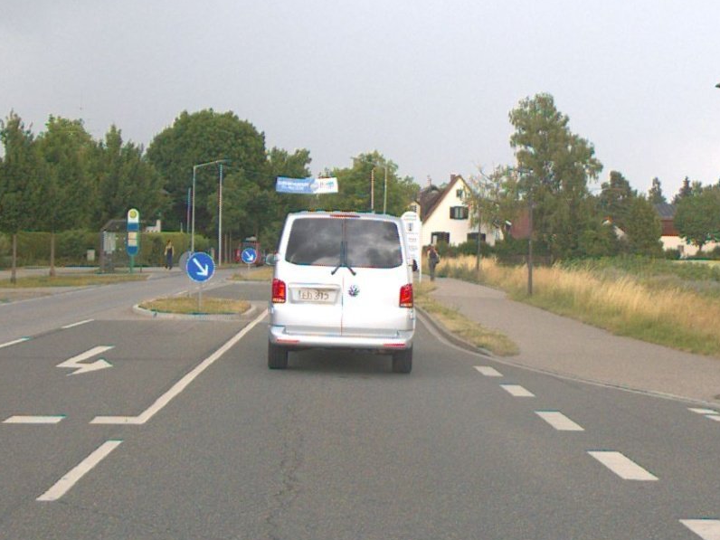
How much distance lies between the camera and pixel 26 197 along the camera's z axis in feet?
188

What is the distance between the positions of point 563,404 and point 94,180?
53.5m

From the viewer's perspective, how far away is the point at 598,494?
30.4ft

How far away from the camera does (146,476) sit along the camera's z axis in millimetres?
9860

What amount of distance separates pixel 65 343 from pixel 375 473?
1356 centimetres

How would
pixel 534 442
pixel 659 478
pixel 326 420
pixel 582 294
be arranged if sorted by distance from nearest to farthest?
pixel 659 478
pixel 534 442
pixel 326 420
pixel 582 294

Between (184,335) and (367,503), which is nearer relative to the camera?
(367,503)

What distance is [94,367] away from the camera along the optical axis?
1820cm

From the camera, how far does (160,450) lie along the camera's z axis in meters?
11.0

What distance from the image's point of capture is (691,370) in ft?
67.2

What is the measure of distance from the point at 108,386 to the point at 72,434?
4083mm

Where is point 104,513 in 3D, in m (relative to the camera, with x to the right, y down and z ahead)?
(-1.46, 1.33, 8.40)

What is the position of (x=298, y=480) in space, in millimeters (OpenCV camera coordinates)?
(-412, 1337, 9750)

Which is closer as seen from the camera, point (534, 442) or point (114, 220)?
point (534, 442)

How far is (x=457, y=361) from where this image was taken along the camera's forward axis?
20.9 metres

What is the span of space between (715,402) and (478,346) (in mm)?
7837

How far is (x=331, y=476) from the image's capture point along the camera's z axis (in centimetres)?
995

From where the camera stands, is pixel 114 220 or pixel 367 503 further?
pixel 114 220

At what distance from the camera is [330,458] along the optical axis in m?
10.7

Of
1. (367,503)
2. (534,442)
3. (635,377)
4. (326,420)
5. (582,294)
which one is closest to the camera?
(367,503)

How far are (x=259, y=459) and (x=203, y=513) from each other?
2.26 meters

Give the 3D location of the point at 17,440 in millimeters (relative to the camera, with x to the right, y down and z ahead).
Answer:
(-2696, 1277, 11531)

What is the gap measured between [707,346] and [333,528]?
17.7 m
